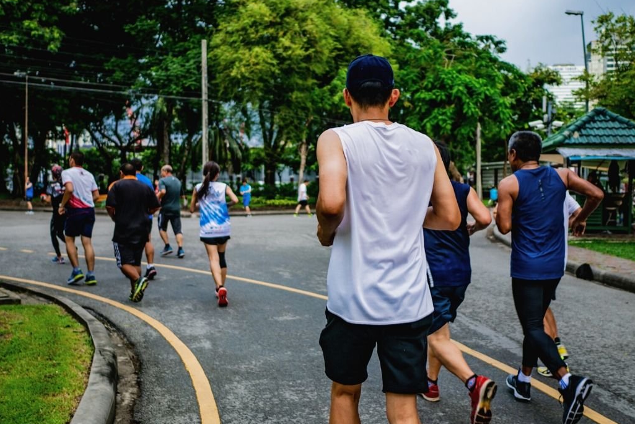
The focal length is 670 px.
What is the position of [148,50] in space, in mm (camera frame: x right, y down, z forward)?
(-9041, -8633, 36165)

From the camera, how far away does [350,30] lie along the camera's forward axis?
34150 millimetres

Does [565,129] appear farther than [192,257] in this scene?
Yes

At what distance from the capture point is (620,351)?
6094mm

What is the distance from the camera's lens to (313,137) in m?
40.0

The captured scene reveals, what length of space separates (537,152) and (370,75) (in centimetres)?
221

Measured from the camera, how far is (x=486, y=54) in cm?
3354

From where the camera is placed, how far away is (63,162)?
60.3 metres

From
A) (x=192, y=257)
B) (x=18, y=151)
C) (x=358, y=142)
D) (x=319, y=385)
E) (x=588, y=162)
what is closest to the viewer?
(x=358, y=142)

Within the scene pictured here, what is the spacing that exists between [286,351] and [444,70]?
2342 cm

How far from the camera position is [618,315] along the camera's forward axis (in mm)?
7814

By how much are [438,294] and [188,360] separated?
8.28 feet

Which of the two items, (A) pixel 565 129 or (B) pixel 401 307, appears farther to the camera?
(A) pixel 565 129

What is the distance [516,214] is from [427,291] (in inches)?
78.1

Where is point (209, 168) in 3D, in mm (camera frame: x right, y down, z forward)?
(-1353, -541, 8452)

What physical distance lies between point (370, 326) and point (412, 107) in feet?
87.6

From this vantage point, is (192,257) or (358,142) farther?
(192,257)

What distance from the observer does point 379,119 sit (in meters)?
2.72

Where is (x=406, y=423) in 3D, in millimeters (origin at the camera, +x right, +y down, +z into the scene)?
(351, 829, 2607)

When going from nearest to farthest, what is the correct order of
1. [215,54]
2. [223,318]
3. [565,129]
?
[223,318] → [565,129] → [215,54]

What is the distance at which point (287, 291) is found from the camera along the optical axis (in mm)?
9270

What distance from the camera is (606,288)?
396 inches

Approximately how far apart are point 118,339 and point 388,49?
1177 inches
